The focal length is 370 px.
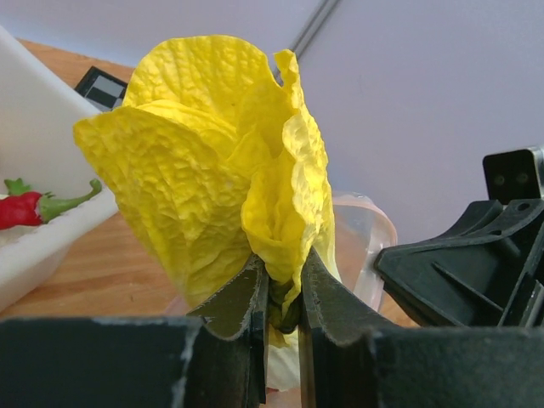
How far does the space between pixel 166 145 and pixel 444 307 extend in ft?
0.553

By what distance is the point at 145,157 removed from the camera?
13.3 cm

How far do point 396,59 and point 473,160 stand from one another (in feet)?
0.866

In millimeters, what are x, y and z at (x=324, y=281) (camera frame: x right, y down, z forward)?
(14, 21, 100)

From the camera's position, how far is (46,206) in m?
0.273

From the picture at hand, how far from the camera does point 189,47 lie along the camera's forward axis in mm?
157

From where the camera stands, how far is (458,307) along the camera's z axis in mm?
201

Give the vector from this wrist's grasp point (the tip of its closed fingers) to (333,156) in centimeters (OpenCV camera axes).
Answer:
(14.0, -13.0, 71.2)

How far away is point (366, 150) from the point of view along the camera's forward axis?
2.637ft

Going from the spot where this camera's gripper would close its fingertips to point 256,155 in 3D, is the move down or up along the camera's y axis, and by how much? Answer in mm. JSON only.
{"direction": "up", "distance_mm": 35}

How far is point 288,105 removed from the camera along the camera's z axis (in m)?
0.113

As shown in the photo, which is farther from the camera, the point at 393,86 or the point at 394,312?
the point at 393,86

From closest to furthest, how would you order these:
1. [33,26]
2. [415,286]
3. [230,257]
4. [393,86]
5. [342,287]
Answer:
[342,287], [230,257], [415,286], [33,26], [393,86]

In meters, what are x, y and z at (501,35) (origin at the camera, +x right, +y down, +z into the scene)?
(0.404, -0.297, 0.621)

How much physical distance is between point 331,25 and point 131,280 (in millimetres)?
731

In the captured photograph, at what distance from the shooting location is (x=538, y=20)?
0.584 meters

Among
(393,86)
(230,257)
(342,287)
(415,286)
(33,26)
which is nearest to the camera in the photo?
(342,287)

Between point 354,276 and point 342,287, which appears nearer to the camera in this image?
point 342,287

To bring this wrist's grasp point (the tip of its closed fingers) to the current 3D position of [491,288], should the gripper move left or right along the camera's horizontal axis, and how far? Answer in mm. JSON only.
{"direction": "right", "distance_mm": 124}

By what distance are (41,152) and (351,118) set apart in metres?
0.631

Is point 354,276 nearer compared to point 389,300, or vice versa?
point 354,276

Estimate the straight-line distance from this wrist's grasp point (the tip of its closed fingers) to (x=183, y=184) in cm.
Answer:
4.9

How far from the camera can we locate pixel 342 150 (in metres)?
0.844

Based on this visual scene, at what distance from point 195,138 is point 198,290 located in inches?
2.18

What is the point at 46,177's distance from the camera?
36.5 centimetres

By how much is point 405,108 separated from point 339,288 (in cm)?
73.0

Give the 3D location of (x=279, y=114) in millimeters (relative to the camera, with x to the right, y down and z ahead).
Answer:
(2, -29, 117)
